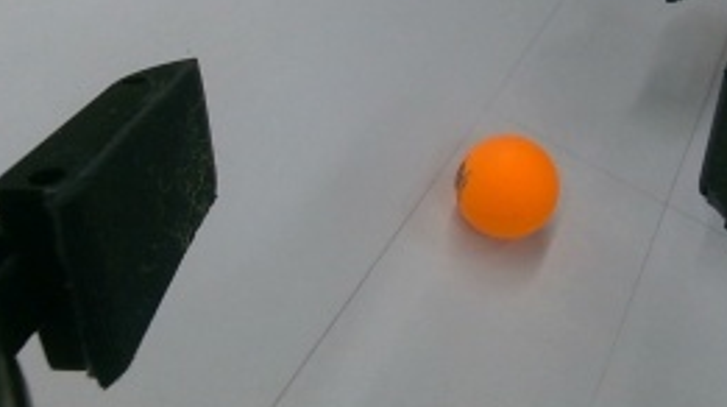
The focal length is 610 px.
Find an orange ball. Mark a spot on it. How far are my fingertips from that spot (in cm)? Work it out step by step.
Where the fingertips would meet: pixel (446, 118), depth ≈ 10.8 cm
Orange ball: pixel (508, 185), depth ≈ 22.0 cm
Ahead = object depth - fingertip depth = 22.0 - 10.8 = 11.2 cm
Right of the fingertips ≈ 2.7 cm
Down from the fingertips ≈ 1.9 cm
Distance = sqrt(ahead^2 + right^2 + down^2) = sqrt(11.2^2 + 2.7^2 + 1.9^2) = 11.7 cm
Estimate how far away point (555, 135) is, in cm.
28.5
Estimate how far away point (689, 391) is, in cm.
21.9
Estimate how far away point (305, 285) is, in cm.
22.2
